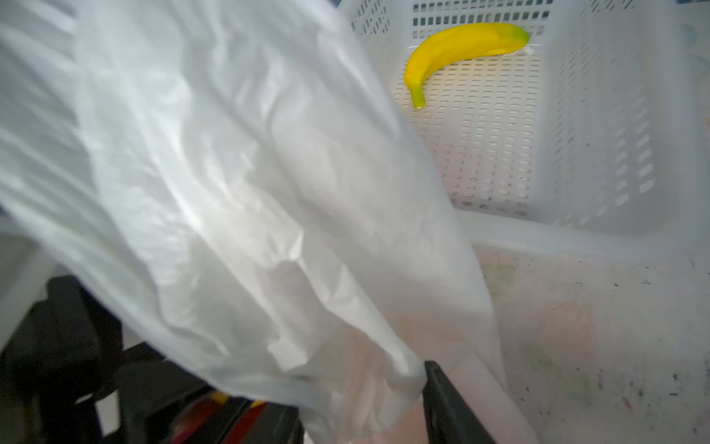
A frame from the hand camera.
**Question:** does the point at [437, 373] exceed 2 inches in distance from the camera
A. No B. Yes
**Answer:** B

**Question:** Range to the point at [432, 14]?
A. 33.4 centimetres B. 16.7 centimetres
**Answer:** A

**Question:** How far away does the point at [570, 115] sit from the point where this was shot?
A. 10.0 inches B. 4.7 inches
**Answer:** A

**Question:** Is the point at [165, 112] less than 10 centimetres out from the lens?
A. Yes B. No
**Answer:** A

